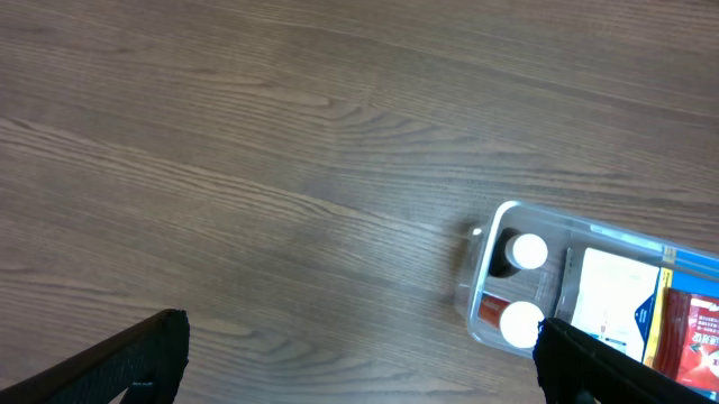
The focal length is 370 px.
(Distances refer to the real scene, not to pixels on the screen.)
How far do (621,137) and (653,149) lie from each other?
41 mm

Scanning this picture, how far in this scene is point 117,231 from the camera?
0.419m

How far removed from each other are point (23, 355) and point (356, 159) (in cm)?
43.0

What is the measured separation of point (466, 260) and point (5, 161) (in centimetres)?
55.7

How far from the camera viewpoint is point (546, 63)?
456 millimetres

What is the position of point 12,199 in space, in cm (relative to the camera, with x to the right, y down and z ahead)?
(-40.8, -0.4, 42.3)

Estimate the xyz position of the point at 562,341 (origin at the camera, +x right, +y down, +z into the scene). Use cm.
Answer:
(4.6, 3.2, 8.3)

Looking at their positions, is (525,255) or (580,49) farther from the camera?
(580,49)

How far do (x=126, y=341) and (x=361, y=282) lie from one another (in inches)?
13.83

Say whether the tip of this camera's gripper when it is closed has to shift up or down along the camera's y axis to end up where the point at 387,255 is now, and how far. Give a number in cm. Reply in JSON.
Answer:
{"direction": "down", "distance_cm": 2.7}

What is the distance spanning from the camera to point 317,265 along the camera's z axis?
418mm

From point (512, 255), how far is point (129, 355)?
29.7 centimetres

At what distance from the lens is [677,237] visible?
1.405 feet

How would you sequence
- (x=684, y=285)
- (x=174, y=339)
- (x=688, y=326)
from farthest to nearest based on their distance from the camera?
(x=684, y=285)
(x=688, y=326)
(x=174, y=339)

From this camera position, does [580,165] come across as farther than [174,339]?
Yes

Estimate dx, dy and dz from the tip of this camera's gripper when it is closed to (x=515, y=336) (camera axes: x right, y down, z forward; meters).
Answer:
(0.119, 0.069, 0.184)

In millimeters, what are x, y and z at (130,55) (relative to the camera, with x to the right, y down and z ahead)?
(-287, -184, 450)

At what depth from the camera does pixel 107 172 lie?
429 millimetres

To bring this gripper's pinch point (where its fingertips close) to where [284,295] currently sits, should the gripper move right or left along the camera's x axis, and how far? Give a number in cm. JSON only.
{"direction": "left", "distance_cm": 8.6}

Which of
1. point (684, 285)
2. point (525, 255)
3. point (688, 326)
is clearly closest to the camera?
point (525, 255)

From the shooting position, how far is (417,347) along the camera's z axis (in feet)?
1.335

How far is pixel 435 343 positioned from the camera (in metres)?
0.408

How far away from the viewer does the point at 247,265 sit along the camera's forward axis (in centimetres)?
41.6

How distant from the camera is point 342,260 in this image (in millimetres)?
419

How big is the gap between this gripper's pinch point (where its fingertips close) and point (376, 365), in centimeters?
34.2

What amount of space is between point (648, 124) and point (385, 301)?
0.391 meters
